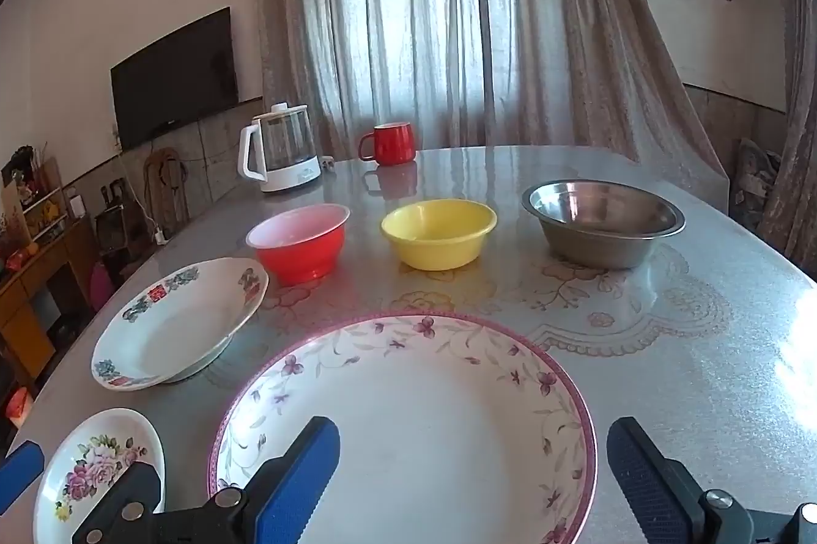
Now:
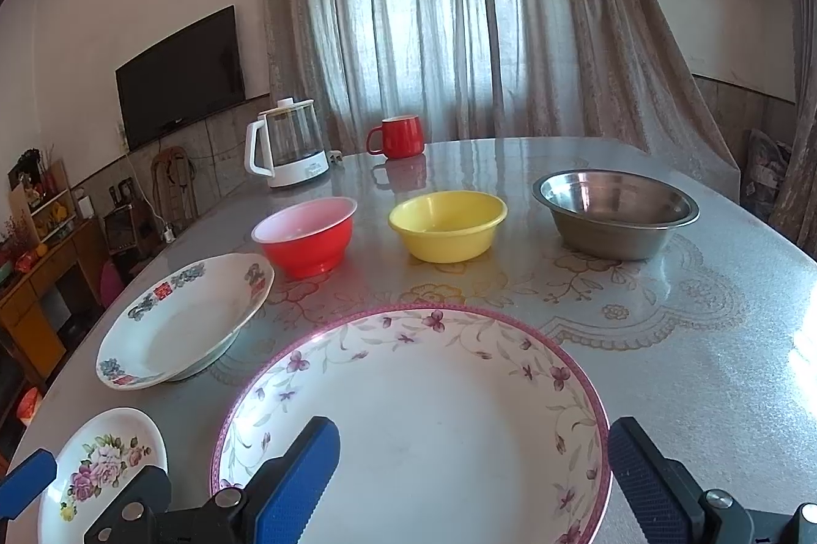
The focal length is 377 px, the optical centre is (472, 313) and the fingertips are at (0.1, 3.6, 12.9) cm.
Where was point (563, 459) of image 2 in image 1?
[549, 460]
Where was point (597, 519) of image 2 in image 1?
[582, 518]
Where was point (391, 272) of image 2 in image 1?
[382, 279]
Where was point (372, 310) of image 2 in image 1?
[363, 316]
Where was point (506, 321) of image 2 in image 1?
[494, 328]
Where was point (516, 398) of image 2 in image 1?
[503, 402]
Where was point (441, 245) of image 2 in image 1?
[431, 253]
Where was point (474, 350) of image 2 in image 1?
[463, 356]
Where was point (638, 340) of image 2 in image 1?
[623, 346]
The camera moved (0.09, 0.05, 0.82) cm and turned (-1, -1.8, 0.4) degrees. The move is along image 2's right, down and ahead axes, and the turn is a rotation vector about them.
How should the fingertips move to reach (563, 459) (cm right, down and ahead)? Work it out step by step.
Same point in image 1: (549, 460)
Lens distortion: small
Without the rotation = (549, 460) rotated by (1, 1.8, -0.4) degrees = (562, 453)
Disparity in y = 453 - 459 = -6 px, too small to triangulate
Depth ≈ 17.1 cm
Right of the camera ≈ 4.5 cm
Down from the camera ≈ 7.1 cm
From the fingertips = (right, down, depth) - fingertips = (4.5, 7.1, 17.1) - (0.1, 3.6, 12.9) = (4.4, 3.5, 4.2) cm
Would closing now pinch that exact spot? no
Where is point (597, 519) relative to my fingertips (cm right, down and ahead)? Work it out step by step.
Same point in image 1: (582, 518)
Lens distortion: too large to triangulate
Depth ≈ 12.5 cm
Right of the camera ≈ 4.9 cm
Down from the camera ≈ 8.0 cm
From the fingertips = (right, down, depth) - fingertips = (4.9, 8.0, 12.5) - (0.1, 3.6, 12.9) = (4.8, 4.4, -0.4) cm
Would closing now pinch that exact spot? no
